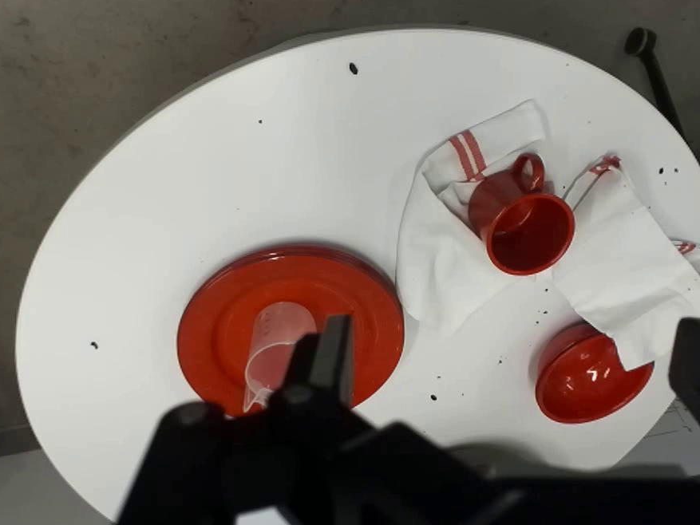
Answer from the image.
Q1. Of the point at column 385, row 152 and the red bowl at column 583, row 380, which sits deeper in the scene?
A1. That's the red bowl at column 583, row 380.

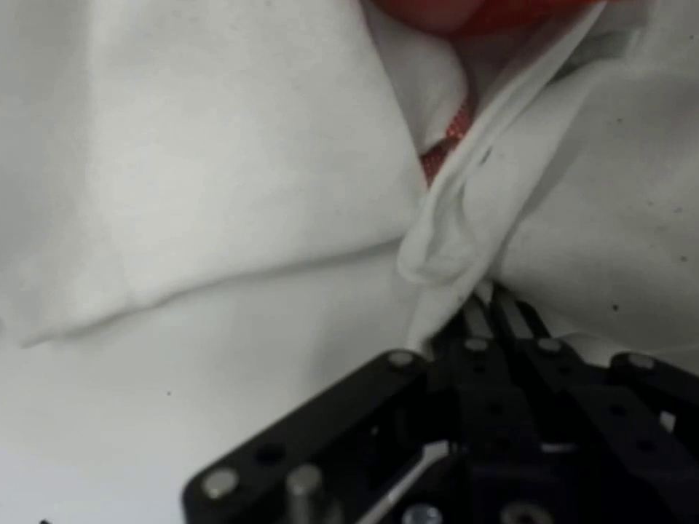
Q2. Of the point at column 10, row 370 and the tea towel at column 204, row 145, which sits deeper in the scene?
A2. That's the point at column 10, row 370.

